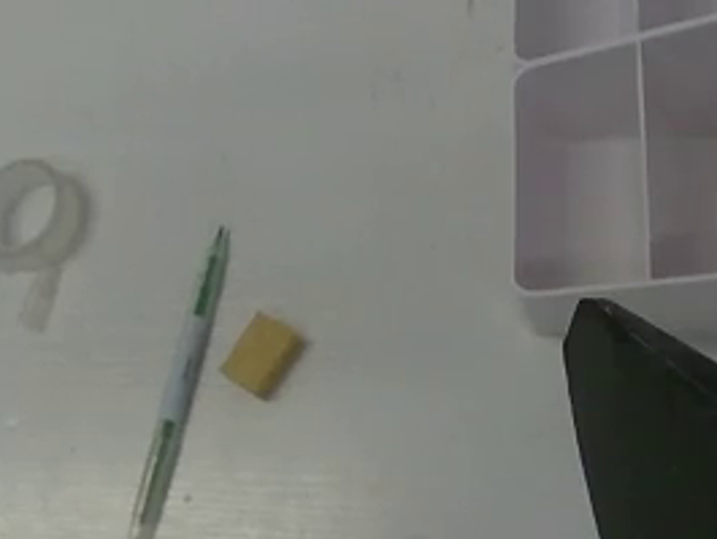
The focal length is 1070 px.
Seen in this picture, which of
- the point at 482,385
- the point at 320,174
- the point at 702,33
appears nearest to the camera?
the point at 702,33

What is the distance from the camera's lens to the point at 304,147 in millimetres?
506

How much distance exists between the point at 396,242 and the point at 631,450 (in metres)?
0.359

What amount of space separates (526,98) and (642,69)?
0.051 metres

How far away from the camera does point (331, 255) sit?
0.487m

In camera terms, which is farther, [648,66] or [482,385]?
[482,385]

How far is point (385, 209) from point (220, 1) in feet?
0.487

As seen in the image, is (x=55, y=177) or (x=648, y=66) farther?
(x=55, y=177)

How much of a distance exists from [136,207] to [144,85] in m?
0.067

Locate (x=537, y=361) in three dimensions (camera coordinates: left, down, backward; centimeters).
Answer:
(-7.4, 3.8, -45.6)

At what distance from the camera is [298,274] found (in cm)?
48.7

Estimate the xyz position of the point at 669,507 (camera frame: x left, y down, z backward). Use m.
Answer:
(-0.032, 0.024, -0.113)

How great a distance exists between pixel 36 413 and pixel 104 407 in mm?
34

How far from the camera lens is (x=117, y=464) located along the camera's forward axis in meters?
0.477

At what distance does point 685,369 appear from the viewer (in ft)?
0.384

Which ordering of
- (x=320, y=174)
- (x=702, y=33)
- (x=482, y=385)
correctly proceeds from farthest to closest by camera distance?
(x=320, y=174) → (x=482, y=385) → (x=702, y=33)

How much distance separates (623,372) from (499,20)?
0.401 metres

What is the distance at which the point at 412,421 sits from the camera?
45.8cm

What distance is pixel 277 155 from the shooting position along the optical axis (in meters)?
0.507

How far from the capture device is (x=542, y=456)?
445 mm

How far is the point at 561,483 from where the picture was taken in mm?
440

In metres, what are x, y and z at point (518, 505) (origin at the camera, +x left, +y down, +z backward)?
(-0.064, 0.094, -0.440)

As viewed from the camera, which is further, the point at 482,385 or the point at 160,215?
the point at 160,215
